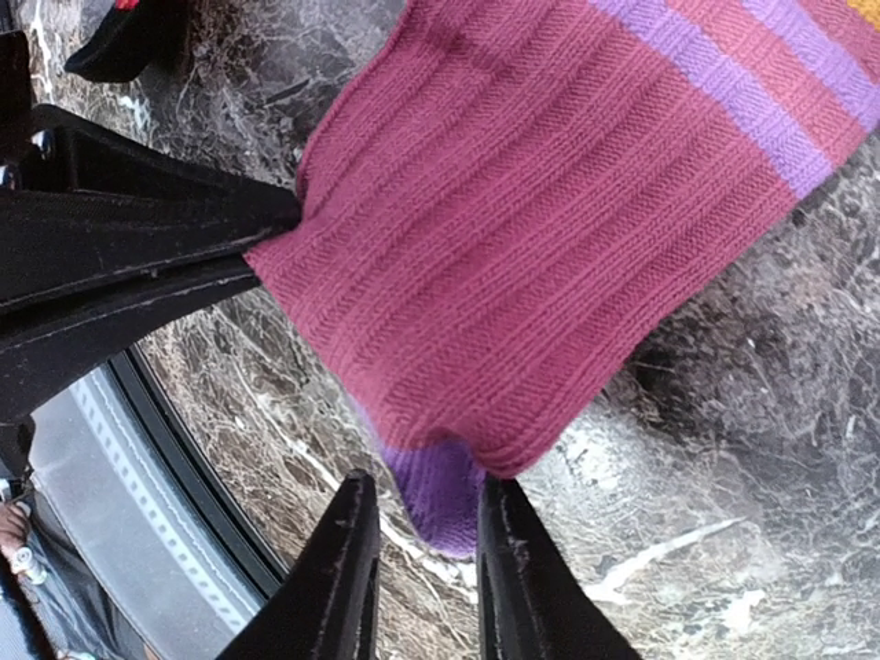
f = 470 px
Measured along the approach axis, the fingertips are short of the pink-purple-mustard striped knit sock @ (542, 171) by 3.2 cm.
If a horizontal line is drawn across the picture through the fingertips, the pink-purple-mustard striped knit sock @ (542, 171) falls above it.
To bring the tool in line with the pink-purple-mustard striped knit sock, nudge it right.
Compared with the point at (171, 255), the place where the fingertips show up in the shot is lower.
